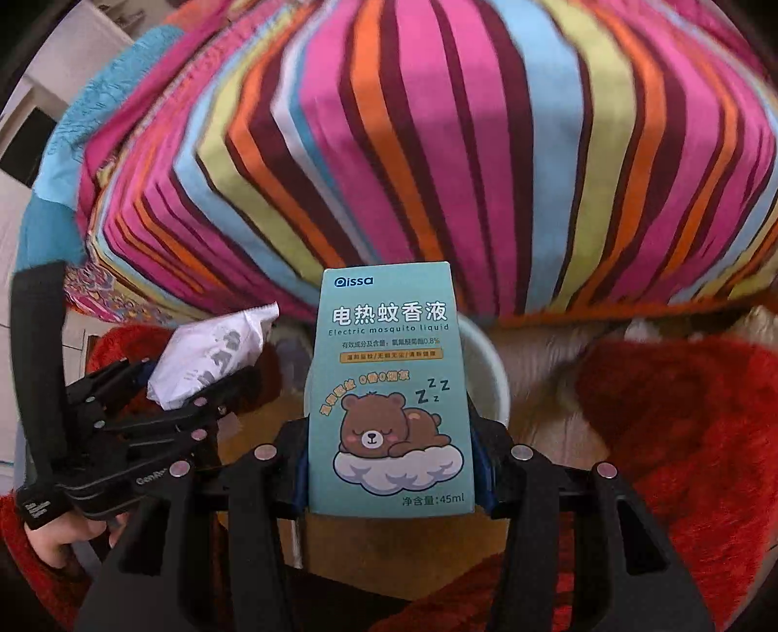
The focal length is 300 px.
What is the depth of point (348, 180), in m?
0.173
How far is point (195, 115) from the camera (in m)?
0.168
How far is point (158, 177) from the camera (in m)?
0.176
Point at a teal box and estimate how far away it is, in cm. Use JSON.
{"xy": [390, 422], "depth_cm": 8.5}
